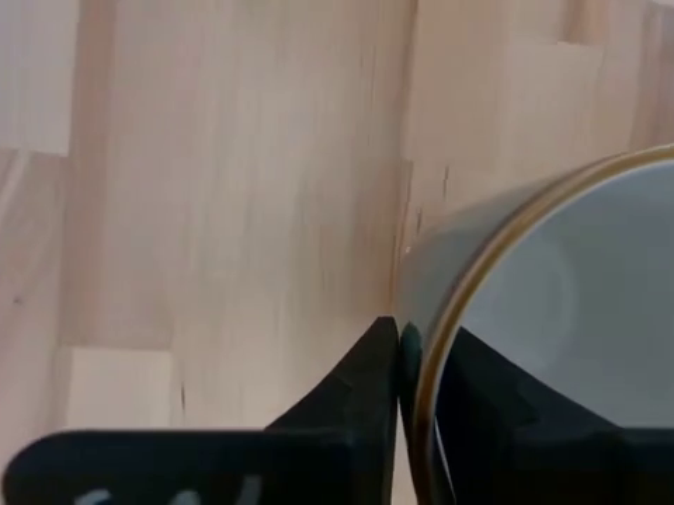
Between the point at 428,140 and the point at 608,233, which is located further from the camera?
the point at 428,140

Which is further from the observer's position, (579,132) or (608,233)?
(579,132)

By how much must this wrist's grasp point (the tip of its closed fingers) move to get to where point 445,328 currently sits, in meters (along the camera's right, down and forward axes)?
(-0.001, -0.006, -0.030)

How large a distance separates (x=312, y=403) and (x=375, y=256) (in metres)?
0.142

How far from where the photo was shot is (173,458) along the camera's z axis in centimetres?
3.6

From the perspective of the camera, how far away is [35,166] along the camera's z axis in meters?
0.193

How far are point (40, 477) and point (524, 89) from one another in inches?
8.80

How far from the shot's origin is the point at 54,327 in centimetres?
19.5

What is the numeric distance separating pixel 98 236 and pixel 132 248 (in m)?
0.014

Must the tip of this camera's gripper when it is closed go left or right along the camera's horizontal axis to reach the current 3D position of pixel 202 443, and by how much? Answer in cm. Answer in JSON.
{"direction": "left", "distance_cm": 3.0}

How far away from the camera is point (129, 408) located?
0.199m

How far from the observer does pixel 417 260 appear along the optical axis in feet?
0.653

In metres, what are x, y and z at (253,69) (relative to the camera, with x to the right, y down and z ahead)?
(-0.035, -0.078, 0.198)

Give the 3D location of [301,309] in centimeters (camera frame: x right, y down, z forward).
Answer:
(-1.5, 2.5, 20.3)

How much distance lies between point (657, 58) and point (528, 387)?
0.226m

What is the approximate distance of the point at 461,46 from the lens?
8.03 inches

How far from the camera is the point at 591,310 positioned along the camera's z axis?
0.132 metres

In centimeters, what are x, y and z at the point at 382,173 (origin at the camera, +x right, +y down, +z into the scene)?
(2.1, -3.5, 20.4)

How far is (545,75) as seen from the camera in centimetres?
20.7

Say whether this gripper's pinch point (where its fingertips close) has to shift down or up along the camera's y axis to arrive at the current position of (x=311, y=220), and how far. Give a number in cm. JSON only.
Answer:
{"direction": "up", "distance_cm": 3.3}

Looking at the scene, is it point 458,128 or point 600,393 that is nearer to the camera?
point 600,393

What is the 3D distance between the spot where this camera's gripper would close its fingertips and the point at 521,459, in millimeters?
54

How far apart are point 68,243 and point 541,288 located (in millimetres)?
182

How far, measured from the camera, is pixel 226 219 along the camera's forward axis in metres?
0.199

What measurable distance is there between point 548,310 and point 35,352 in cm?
19.8
